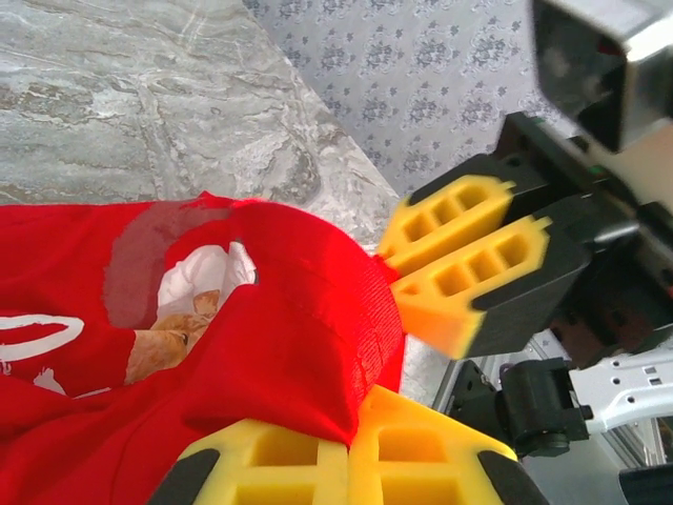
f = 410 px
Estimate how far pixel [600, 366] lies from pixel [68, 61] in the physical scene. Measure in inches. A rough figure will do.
23 inches

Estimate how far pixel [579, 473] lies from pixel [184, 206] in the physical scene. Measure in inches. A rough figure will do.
27 inches

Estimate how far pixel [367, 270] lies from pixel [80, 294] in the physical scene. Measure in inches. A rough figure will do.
10 inches

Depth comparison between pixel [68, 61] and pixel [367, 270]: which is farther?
Pixel [68, 61]

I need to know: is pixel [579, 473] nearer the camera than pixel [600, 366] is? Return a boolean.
False

